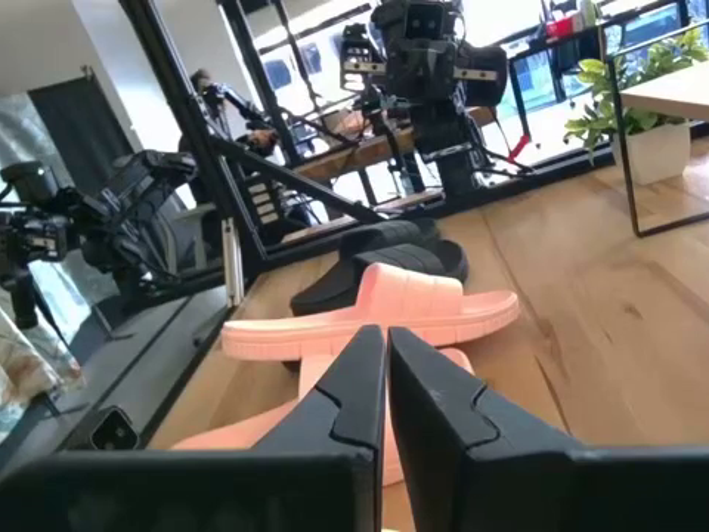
Estimate how far from the lens the spot at <191, 387> is. [metres] Digits only.
0.513
Distance of the spot at <25, 67> from the lens (metres)? Digits only.
3.635
Checking: how far is the spot at <455, 33> from my camera right now (metres)? Digits only.
0.554
